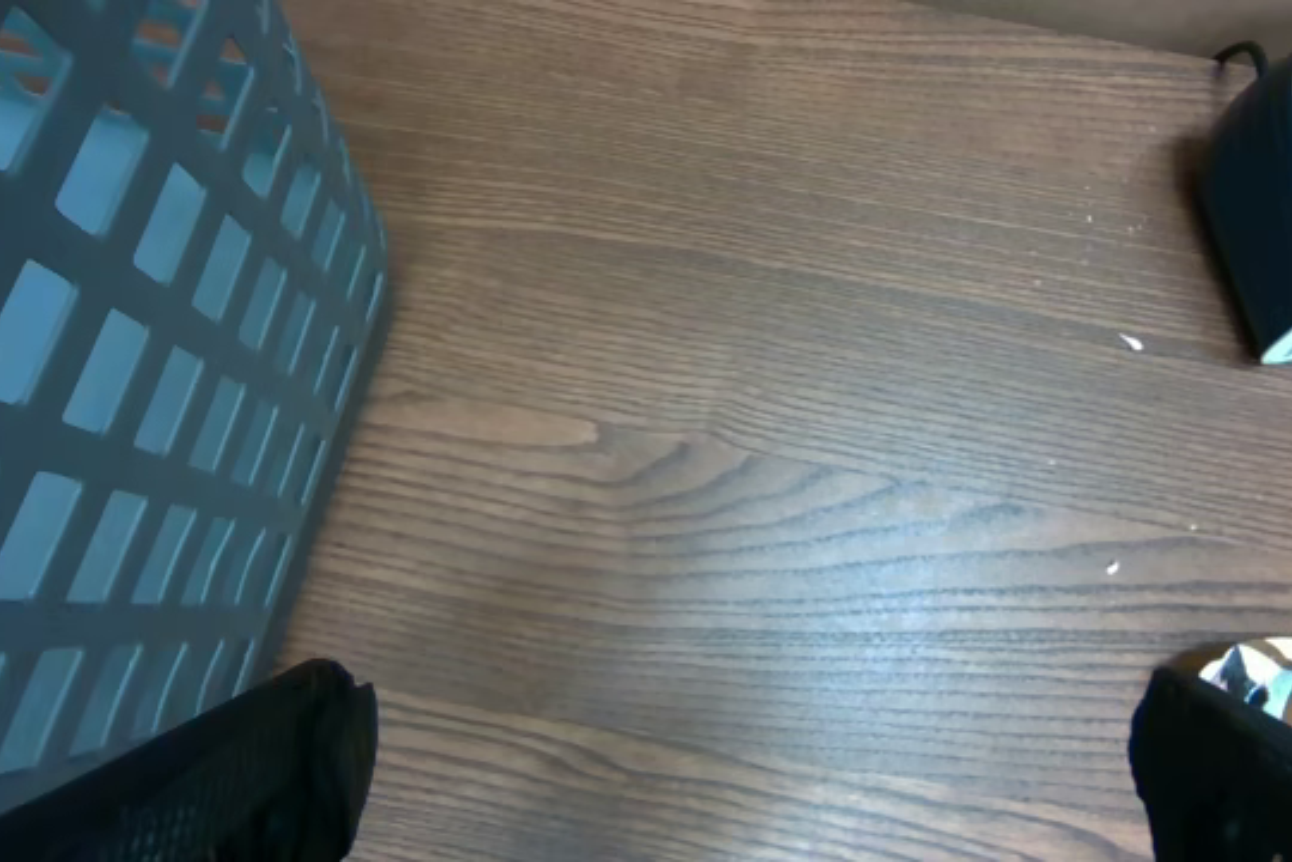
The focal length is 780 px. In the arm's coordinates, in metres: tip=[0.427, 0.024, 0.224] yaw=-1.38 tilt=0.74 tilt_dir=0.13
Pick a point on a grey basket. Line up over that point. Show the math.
Grey basket: at (175, 238)
Where the gripper would land: (699, 674)
Error right in the image ~ -0.126 m
Error up in the image ~ 0.099 m
Image right, in the arm's axes = (cos(yaw), sin(yaw)) = (cos(-1.38), sin(-1.38)) = (0.190, -0.982)
Image up, in the arm's axes = (-sin(yaw), cos(yaw)) = (0.982, 0.190)
Move = error right * image right + error up * image up = -0.126 * (0.190, -0.982) + 0.099 * (0.982, 0.190) = (0.073, 0.143) m
Target = tip + move = (0.427, 0.024) + (0.073, 0.143) = (0.500, 0.167) m
Distance to move = sqrt(0.073**2 + 0.143**2) = 0.161 m
Lined up already (within 0.02 m)? 0.161 >= 0.02, so no
